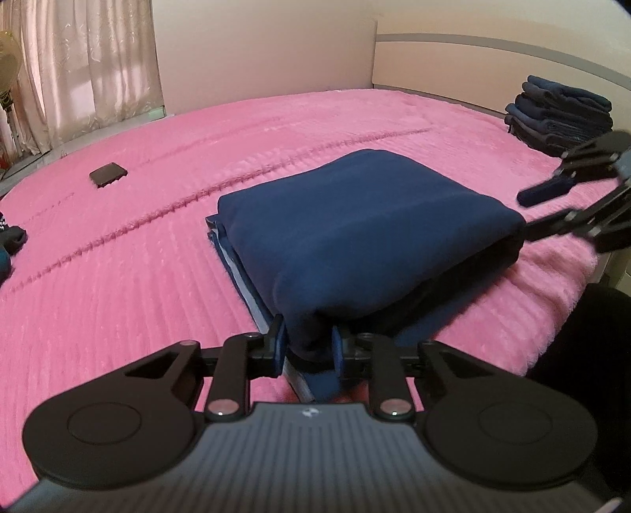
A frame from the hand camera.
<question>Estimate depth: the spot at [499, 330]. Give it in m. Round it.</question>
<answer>0.18 m</answer>
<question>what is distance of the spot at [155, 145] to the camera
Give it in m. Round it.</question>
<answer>0.66 m</answer>
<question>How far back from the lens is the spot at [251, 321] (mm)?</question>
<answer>198 mm</answer>
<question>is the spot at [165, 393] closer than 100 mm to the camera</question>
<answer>Yes</answer>
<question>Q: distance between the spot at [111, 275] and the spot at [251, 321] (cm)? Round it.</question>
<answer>17 cm</answer>
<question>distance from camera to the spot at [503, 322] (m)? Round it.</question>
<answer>0.18 m</answer>
